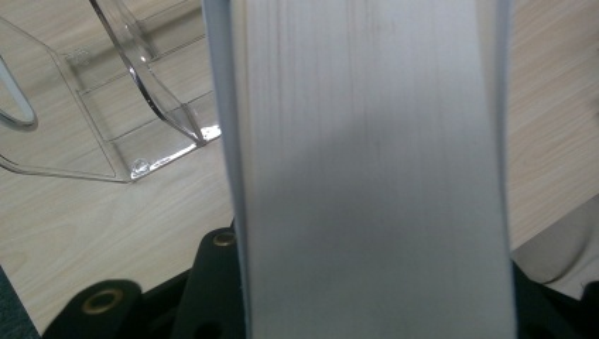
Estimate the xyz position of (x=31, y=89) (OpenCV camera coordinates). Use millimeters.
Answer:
(-257, -77, 292)

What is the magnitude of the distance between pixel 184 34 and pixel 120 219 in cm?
19.5

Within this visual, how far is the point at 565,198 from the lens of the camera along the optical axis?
0.338 meters

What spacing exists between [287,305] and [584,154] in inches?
17.14

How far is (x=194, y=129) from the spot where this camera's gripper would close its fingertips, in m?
0.227

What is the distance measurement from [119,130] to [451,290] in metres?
0.322

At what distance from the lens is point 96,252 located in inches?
11.30

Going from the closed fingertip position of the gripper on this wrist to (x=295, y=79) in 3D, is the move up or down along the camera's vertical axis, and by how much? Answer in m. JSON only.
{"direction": "up", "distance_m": 0.023}

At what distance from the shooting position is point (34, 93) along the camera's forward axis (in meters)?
0.292

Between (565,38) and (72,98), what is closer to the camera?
(72,98)

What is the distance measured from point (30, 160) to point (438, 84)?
0.712ft

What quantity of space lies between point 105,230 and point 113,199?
30 mm

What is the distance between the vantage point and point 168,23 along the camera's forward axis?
0.310 meters

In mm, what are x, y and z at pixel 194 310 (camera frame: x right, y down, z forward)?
(-21, 29, 62)

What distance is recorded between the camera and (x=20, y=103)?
7.92 inches

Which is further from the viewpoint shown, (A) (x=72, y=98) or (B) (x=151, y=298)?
(A) (x=72, y=98)

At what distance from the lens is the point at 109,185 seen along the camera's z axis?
0.964 feet

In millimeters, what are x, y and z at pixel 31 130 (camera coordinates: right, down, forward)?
(-167, -24, 190)

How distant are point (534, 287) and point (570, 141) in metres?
0.380

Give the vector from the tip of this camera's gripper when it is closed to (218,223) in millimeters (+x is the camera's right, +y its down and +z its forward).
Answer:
(-89, 47, 188)

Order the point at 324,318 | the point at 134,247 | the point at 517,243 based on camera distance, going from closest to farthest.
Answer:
the point at 324,318
the point at 134,247
the point at 517,243

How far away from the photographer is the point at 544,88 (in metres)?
0.344

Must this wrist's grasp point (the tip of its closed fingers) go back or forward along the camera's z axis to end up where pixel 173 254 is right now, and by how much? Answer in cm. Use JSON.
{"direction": "forward", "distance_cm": 18.1}

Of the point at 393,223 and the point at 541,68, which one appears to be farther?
the point at 541,68

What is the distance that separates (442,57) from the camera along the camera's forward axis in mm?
57

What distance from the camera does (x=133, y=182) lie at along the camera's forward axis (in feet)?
0.970

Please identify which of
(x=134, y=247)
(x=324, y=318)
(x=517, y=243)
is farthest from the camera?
(x=517, y=243)
